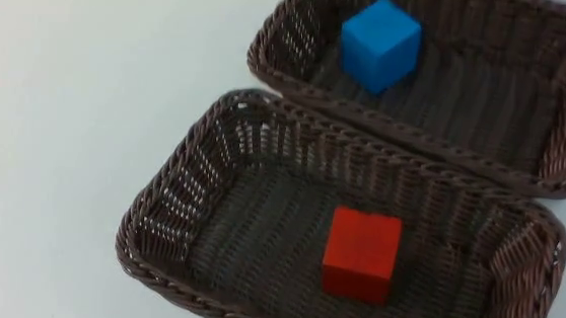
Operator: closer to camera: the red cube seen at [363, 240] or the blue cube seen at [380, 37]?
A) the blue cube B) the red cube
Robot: B
